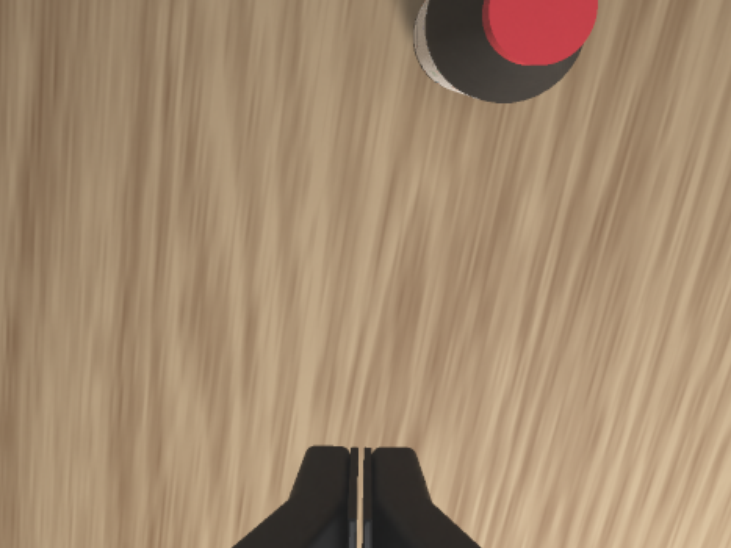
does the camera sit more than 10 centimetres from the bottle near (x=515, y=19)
Yes
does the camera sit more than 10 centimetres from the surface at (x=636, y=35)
Yes
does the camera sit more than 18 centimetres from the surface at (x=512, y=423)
Yes
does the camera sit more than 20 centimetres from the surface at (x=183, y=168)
Yes
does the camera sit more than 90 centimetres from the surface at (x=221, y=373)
No
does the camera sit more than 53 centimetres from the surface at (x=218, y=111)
No
